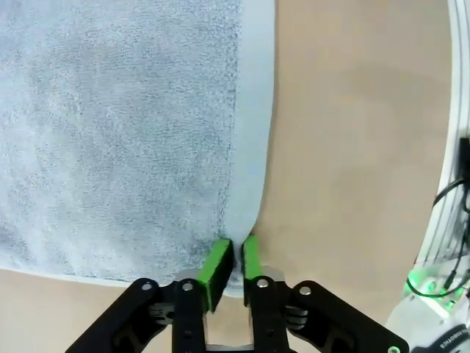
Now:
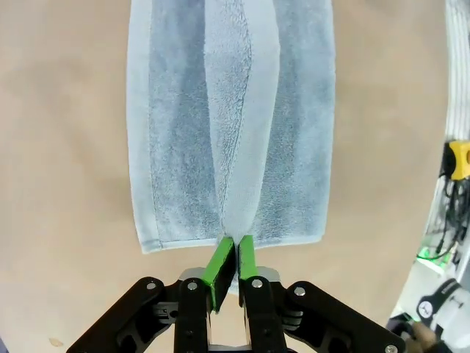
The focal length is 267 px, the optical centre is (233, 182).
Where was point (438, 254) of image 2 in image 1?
[446, 289]
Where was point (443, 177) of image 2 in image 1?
[460, 186]
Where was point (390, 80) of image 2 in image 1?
[294, 17]
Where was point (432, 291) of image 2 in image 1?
[429, 343]
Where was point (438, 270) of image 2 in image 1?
[442, 313]
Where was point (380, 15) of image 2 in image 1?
out of view
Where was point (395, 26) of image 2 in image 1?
out of view
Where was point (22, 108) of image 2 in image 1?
out of view
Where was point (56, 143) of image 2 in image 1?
out of view
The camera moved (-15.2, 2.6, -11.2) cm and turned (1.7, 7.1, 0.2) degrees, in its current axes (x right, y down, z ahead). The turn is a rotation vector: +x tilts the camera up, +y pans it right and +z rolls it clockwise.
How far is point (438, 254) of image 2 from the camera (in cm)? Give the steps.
Same point in image 1: (446, 289)
Lens distortion: too large to triangulate
Depth by eye ≈ 47.8 cm
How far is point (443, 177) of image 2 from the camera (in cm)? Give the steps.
Same point in image 1: (460, 186)
Lens distortion: too large to triangulate
Depth by eye ≈ 48.2 cm
